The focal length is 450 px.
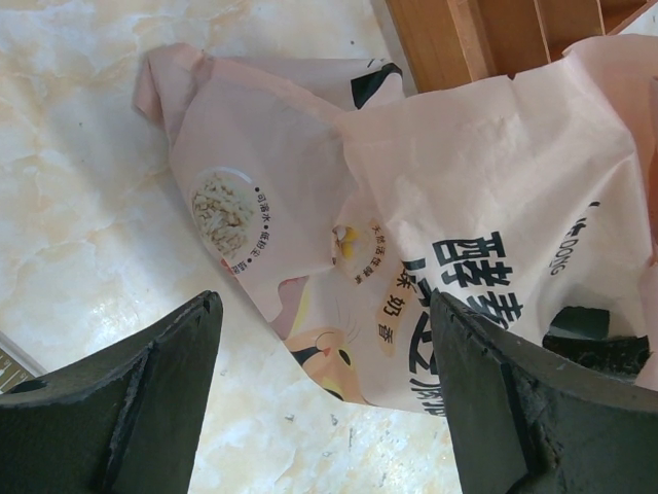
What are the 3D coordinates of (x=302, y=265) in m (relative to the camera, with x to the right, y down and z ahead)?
(-0.011, 0.008, 0.193)

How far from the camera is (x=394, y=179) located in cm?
15.2

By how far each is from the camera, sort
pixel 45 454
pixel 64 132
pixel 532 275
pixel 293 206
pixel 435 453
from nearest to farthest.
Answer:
1. pixel 45 454
2. pixel 532 275
3. pixel 293 206
4. pixel 64 132
5. pixel 435 453

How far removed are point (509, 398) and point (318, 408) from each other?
24.5 cm

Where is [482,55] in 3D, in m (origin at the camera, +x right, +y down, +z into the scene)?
(0.124, -0.155, 0.357)

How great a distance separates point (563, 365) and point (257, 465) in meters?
0.253

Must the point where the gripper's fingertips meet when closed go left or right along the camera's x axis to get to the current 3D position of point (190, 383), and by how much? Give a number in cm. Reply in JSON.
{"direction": "left", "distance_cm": 3.5}

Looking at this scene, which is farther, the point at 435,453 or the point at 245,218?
the point at 435,453

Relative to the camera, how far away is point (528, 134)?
145mm

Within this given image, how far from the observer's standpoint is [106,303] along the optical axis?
0.229 meters

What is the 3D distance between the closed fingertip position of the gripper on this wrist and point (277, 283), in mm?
60

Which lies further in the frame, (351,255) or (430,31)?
(430,31)

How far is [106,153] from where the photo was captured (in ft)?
0.725

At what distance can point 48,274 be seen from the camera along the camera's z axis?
0.700 ft

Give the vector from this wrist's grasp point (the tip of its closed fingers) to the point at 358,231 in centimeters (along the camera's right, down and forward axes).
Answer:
(1.2, -2.5, 1.9)

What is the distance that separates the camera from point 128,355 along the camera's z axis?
0.091 m

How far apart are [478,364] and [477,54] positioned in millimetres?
320

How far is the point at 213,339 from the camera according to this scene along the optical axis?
0.462 feet

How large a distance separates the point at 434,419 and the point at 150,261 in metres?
0.276

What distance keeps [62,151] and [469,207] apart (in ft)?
0.618

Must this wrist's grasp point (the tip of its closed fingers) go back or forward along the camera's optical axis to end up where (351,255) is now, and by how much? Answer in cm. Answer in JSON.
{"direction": "forward", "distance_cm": 2.6}

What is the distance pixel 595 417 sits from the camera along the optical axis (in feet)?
0.195

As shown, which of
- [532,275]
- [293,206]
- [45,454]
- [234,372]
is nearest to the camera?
[45,454]

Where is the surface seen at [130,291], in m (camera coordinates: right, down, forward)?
(-0.106, 0.024, 0.235)

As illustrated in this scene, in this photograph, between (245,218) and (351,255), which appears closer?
(351,255)

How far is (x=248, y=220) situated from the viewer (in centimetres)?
19.9

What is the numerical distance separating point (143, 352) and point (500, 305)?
12.4 centimetres
